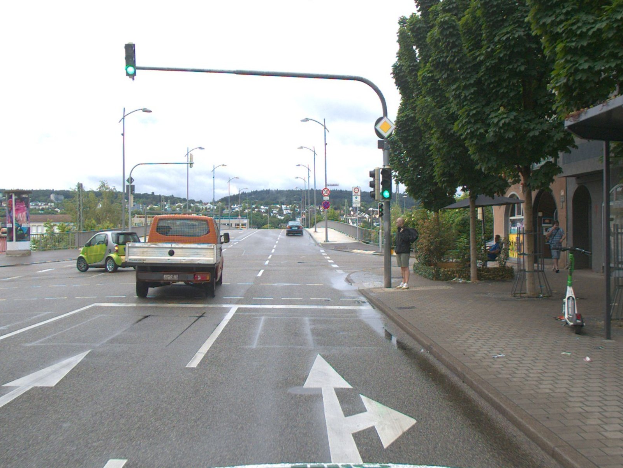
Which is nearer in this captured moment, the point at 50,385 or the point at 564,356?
the point at 50,385

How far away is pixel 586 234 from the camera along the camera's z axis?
68.0ft

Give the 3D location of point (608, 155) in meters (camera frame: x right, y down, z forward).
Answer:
(4.67, -1.17, 9.92)

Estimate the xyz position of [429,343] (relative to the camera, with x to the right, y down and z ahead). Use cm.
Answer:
(162, 143, 865)

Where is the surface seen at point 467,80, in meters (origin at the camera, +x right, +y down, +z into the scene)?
(3.36, -3.14, 13.55)

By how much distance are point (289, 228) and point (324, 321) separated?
4973 centimetres

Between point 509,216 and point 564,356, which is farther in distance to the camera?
point 509,216

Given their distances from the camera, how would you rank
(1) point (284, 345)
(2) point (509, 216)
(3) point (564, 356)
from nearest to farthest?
1. (3) point (564, 356)
2. (1) point (284, 345)
3. (2) point (509, 216)

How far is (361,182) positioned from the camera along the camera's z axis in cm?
4598

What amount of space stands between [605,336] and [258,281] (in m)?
12.5

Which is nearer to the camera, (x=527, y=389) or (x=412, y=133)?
(x=527, y=389)

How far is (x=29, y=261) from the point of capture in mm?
32976

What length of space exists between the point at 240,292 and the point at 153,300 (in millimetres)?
2592

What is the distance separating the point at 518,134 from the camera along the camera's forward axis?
13.1 m

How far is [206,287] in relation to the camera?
14.9 meters

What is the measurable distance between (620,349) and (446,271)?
11105 millimetres

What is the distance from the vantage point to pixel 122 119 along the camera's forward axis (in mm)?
40520

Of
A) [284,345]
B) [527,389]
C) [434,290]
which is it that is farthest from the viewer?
[434,290]

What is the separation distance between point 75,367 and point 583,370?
557cm

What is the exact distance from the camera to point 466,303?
1258 centimetres

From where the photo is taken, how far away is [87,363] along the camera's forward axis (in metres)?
7.40

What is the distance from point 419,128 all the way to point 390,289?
24.2ft

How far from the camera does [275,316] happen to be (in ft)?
38.8
